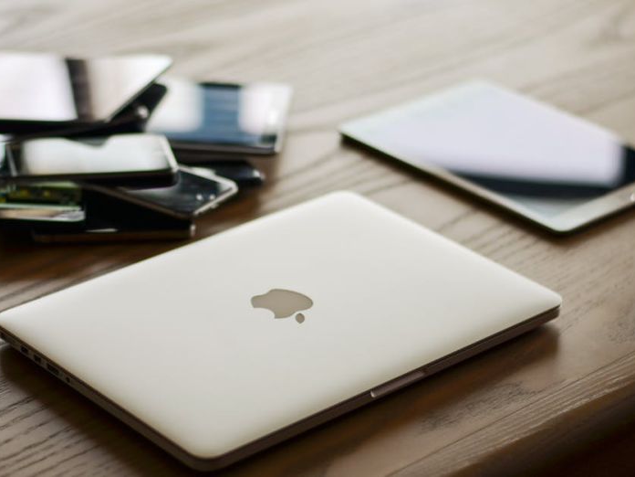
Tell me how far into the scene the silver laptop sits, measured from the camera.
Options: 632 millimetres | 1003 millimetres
1003 millimetres
